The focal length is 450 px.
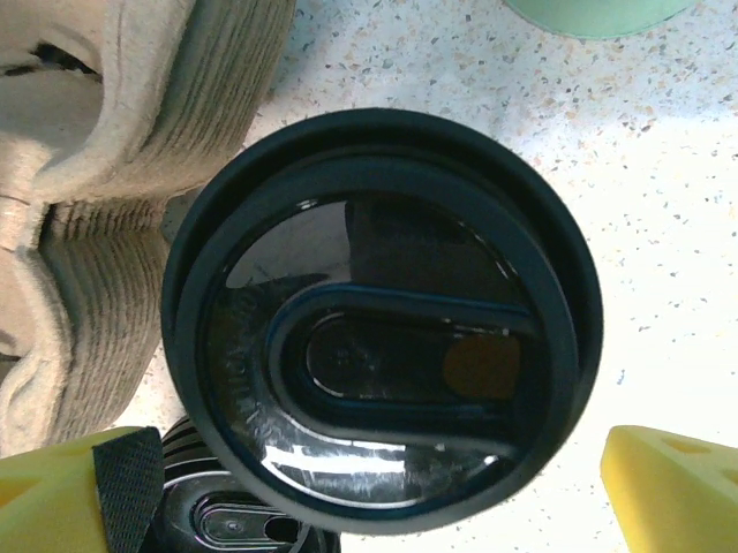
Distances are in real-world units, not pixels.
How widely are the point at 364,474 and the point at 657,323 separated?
166mm

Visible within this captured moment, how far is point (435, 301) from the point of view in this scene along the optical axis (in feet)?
0.25

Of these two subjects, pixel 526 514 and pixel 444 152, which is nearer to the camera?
pixel 444 152

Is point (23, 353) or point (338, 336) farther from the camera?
point (23, 353)

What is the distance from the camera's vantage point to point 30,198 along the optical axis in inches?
4.31

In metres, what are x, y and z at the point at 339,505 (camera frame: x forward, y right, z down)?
(0.088, -0.006, 0.044)

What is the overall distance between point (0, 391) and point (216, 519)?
10.2 centimetres

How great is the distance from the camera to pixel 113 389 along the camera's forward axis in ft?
0.50

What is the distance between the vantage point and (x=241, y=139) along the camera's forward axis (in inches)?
5.83

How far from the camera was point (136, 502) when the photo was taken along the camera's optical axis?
0.09 metres

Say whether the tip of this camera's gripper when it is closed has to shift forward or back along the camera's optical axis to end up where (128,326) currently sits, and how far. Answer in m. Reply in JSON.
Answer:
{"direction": "forward", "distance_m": 0.050}

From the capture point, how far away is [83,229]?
0.12 m

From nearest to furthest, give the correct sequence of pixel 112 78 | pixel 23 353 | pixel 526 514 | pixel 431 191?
pixel 431 191 → pixel 112 78 → pixel 23 353 → pixel 526 514

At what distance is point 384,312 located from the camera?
0.255ft

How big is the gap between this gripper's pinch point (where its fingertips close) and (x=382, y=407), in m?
0.01

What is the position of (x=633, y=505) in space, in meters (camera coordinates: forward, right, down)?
(0.082, 0.048, 0.041)

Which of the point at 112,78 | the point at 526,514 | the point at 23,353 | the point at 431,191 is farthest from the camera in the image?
the point at 526,514

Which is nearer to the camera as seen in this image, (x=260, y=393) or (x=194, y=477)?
(x=260, y=393)

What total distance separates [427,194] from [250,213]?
1.17 inches

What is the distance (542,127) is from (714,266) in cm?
9.3

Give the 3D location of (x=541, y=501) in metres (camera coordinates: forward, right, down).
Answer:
(0.218, 0.083, 0.108)

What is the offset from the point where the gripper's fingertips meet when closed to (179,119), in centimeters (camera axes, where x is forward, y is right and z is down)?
(1.4, -4.7, -7.3)

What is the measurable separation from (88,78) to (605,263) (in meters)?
0.20

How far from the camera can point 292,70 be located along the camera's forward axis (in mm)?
184

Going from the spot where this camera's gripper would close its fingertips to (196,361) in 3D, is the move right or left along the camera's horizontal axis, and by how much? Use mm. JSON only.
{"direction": "left", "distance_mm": 34}

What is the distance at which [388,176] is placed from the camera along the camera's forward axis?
0.240 feet

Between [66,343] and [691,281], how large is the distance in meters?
0.23
